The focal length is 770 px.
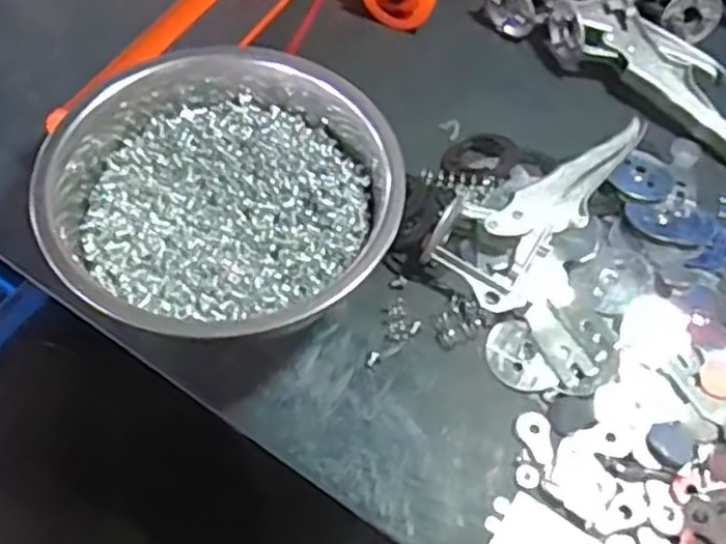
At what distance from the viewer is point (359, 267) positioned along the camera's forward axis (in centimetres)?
37.3

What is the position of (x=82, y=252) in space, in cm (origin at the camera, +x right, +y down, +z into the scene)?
(-14.8, -1.0, 40.6)

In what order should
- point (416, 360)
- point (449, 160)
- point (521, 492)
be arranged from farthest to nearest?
point (449, 160), point (416, 360), point (521, 492)

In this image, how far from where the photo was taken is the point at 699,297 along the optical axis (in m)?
0.442

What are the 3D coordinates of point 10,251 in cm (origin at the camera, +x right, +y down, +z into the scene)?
(-21.7, -1.3, 47.4)

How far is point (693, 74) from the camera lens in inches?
20.79

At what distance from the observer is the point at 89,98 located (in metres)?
0.414

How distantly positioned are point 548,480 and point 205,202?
0.241m

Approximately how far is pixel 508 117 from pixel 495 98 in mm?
20

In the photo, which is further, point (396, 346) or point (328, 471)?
point (396, 346)

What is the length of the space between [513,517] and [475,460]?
0.112 ft

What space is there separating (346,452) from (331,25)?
12.74 inches

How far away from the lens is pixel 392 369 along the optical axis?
1.402ft

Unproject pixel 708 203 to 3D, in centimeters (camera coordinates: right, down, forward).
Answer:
(22.3, -4.4, 49.5)

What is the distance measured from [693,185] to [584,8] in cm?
15.3

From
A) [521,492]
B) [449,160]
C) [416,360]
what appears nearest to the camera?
[521,492]

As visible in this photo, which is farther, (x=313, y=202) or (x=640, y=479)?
(x=313, y=202)

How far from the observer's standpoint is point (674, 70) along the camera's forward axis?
52.8cm

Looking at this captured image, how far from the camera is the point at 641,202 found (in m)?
0.487

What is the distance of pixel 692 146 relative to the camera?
52.6 cm

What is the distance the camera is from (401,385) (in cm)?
42.3

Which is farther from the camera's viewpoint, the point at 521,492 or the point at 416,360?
the point at 416,360

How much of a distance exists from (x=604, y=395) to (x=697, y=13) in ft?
1.058
